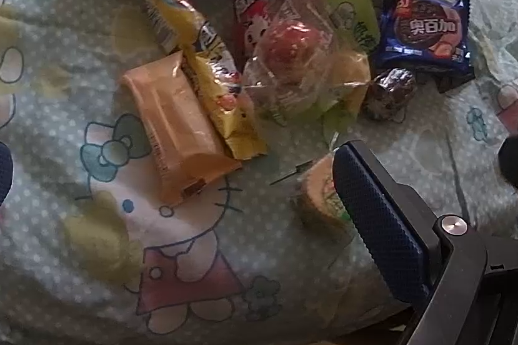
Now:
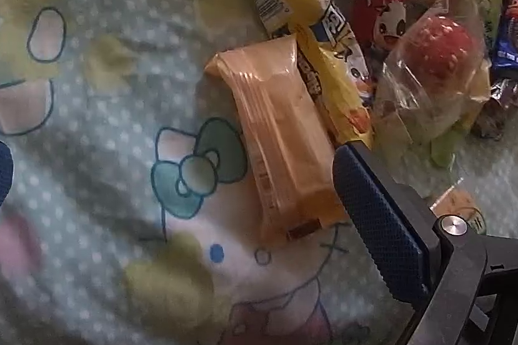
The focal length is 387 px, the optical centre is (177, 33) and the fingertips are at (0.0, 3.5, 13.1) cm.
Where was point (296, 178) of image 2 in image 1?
[178, 145]
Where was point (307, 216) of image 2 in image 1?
[195, 177]
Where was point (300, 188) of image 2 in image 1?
[182, 153]
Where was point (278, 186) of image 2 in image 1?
[167, 153]
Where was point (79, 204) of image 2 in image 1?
[33, 177]
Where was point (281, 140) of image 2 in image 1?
[165, 120]
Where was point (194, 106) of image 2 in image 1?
[112, 106]
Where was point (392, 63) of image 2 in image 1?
[252, 60]
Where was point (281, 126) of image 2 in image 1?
[165, 110]
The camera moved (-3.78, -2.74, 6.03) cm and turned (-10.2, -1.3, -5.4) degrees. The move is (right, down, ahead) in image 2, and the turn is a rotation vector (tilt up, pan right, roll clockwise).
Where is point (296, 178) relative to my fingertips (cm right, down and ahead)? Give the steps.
Match in image 1: (178, 145)
Lens distortion: too large to triangulate
Depth ≈ 11.6 cm
Right of the camera ≈ 3.9 cm
Down from the camera ≈ 4.7 cm
From the fingertips = (right, down, depth) - fingertips = (3.9, 4.7, 11.6) - (0.0, 3.5, 13.1) = (3.9, 1.2, -1.5) cm
Is that point where the fingertips would close? maybe
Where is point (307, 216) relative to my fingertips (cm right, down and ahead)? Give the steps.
Match in image 1: (195, 177)
Lens distortion: too large to triangulate
Depth ≈ 11.6 cm
Right of the camera ≈ 4.5 cm
Down from the camera ≈ 6.3 cm
From the fingertips = (right, down, depth) - fingertips = (4.5, 6.3, 11.6) - (0.0, 3.5, 13.1) = (4.5, 2.8, -1.5) cm
Is that point where the fingertips would close? no
